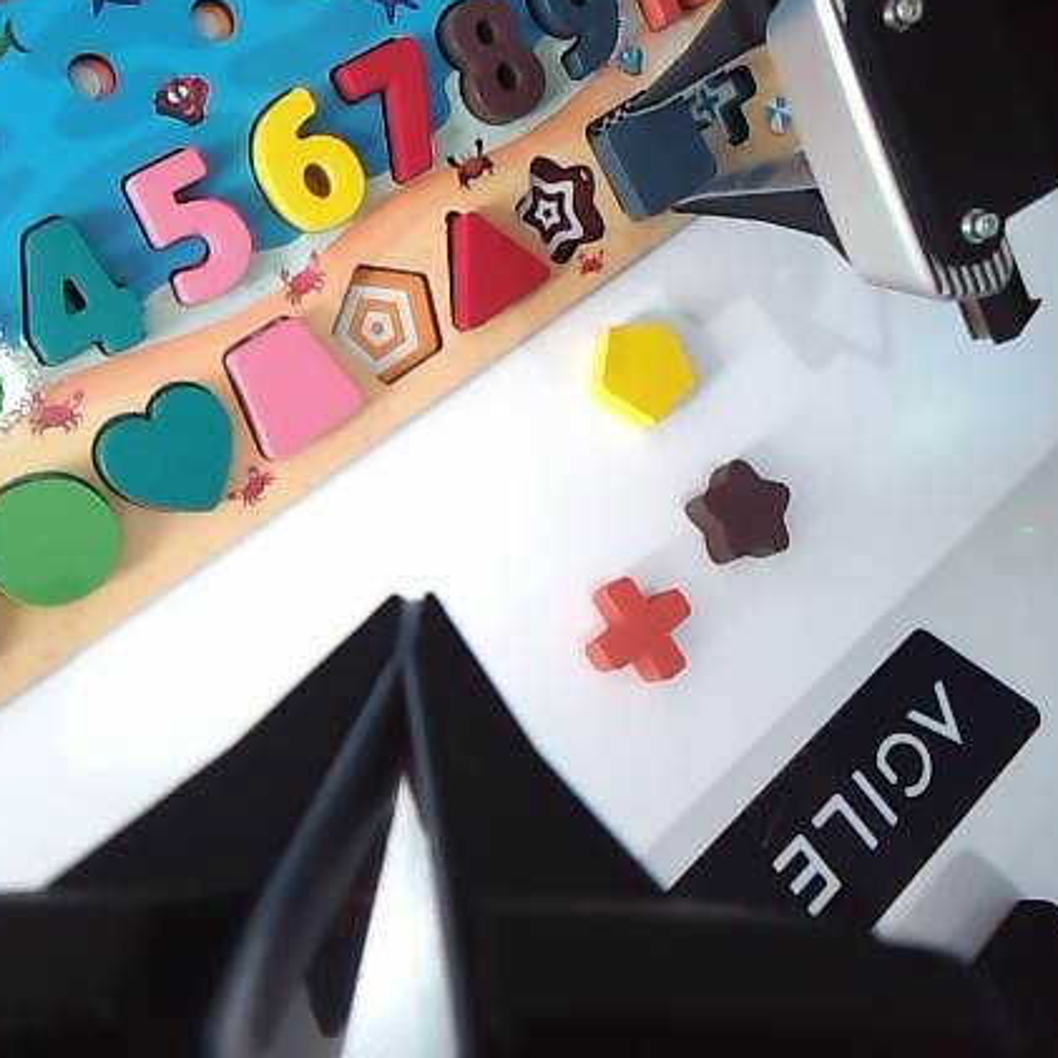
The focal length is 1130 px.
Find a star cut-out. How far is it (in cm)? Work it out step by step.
Location: (737, 516)
Edge pixels: (722, 469), (765, 556)
Span in the image = sqrt((765 - 722)**2 + (556 - 469)**2) = 97 px
Actual span ~ 3.2 cm
Distance = focal length * actual span / span in the image = 1130 * 3.2 / 97 = 37.3 cm
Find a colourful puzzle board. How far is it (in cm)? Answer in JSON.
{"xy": [84, 202], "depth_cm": 30.6}
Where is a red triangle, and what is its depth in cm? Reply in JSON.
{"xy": [496, 272], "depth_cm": 35.7}
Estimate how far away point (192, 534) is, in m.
0.320
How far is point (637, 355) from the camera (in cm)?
37.6
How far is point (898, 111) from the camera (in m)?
0.224
